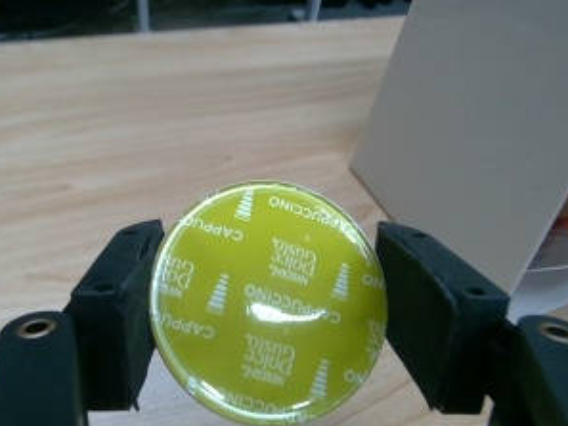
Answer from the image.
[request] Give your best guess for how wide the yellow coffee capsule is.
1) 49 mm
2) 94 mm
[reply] 1
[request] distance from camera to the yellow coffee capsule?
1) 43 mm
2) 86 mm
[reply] 2
